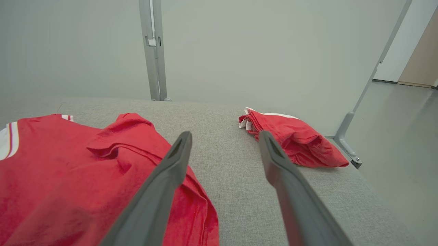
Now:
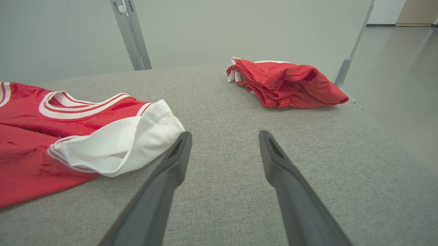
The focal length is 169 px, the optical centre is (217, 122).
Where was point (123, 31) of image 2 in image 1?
[148, 61]
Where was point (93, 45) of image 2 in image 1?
[118, 68]
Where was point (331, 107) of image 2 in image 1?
[333, 168]
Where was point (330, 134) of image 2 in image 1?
[330, 198]
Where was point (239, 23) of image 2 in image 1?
[253, 70]
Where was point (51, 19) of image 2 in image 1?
[86, 41]
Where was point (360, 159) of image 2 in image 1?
[356, 228]
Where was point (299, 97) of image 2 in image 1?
[304, 156]
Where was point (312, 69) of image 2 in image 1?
[318, 136]
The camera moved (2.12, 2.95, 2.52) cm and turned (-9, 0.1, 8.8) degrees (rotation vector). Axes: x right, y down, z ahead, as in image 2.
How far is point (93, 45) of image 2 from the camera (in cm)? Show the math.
Same point in image 1: (118, 68)
Lens distortion: small
With the camera's turn undone = (118, 68) rotated by (9, -0.1, -8.8) degrees = (102, 54)
Shift in x = 102 - 93 = 9 px, too small to triangulate
Estimated depth: about 58.6 cm
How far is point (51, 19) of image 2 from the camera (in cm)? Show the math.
Same point in image 1: (86, 41)
Lens distortion: too large to triangulate
Estimated depth: about 51.2 cm
